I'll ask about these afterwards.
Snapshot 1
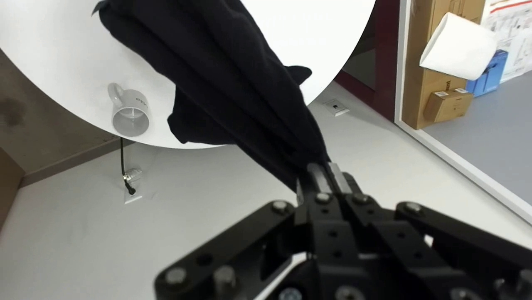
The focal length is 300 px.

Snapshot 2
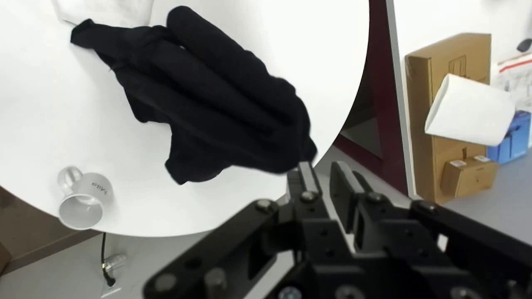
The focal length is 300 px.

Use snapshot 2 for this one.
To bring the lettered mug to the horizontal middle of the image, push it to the right.
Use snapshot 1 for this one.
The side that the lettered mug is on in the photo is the left.
